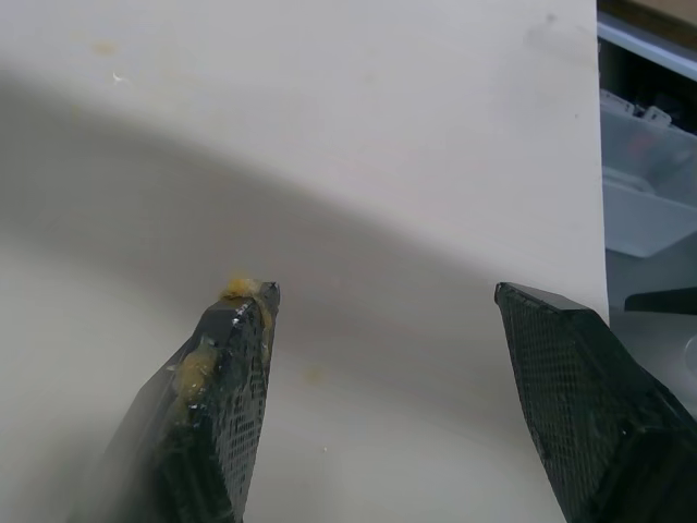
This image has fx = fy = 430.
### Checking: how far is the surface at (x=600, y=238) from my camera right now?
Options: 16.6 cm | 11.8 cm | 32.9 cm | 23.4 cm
23.4 cm

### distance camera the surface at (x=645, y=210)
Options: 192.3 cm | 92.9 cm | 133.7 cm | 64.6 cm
92.9 cm

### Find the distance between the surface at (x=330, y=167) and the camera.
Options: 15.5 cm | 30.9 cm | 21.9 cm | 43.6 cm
21.9 cm

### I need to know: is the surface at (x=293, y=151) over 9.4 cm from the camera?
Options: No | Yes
Yes

